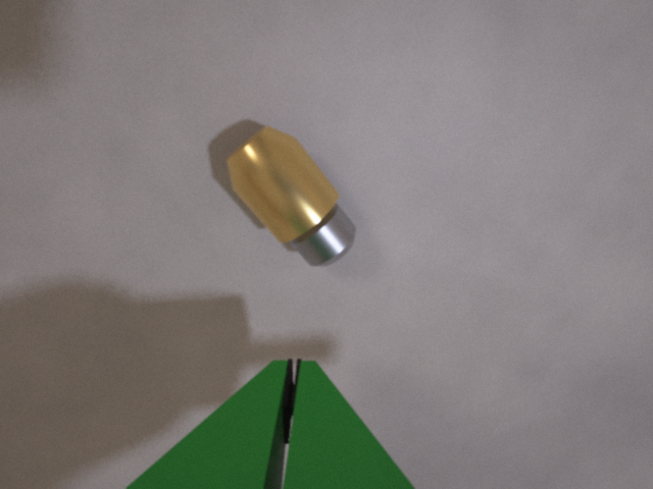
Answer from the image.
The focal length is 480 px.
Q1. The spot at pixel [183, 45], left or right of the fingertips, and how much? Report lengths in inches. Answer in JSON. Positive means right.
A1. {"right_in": -1.3}

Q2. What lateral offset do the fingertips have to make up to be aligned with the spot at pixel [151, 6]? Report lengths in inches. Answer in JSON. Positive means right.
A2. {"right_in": -1.6}

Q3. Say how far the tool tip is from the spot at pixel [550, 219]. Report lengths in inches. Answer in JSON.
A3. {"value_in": 4.0}

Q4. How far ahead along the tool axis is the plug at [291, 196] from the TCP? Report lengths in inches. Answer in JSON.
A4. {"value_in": 1.0}

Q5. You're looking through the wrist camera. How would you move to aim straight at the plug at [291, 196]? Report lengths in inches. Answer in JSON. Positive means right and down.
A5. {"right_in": -0.1, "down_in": -1.5}

